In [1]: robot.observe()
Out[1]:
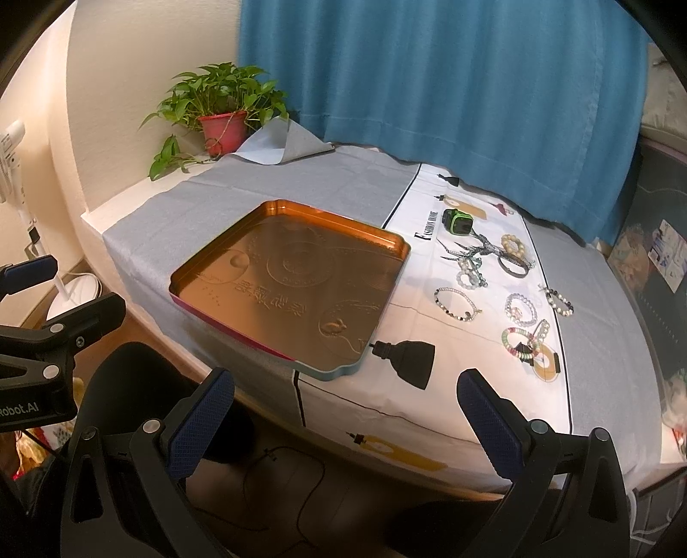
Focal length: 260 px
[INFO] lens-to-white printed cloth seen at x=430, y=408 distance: 9 inches
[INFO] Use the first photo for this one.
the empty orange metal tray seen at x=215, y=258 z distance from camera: 13 inches
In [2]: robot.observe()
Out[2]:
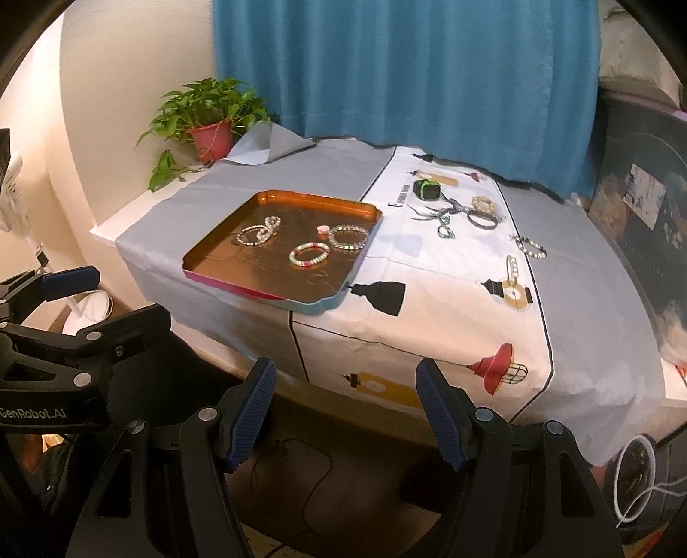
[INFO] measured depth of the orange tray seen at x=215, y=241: 16 inches
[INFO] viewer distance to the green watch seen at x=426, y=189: 19 inches
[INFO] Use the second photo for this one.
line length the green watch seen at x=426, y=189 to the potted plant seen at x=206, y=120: 27 inches
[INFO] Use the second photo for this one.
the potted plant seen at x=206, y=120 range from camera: 24 inches
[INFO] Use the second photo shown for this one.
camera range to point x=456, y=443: 3 inches
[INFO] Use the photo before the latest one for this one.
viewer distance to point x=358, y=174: 24 inches
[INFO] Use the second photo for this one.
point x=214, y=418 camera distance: 3 inches
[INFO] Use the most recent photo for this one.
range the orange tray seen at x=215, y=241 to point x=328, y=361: 10 inches
